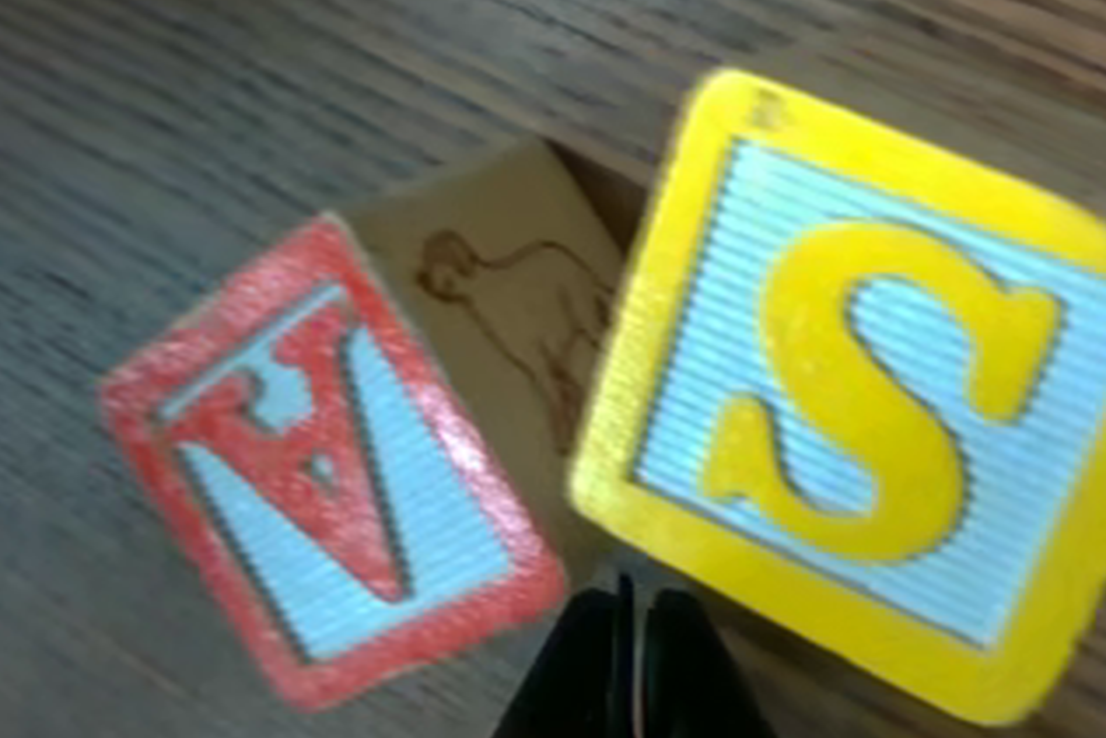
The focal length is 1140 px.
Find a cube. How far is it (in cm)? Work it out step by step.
Pixel: (341, 417)
Edges: (302, 230), (526, 622)
Span in pixels = sqrt((526 - 302)^2 + (622 - 230)^2) = 451 px
Real span: about 2.9 cm
Distance = focal length * real span / span in pixels = 1140 * 2.9 / 451 = 7.3 cm
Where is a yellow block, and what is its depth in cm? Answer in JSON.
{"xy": [932, 334], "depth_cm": 5.9}
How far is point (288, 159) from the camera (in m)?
0.11
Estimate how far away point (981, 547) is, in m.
0.06
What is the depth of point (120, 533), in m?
0.13
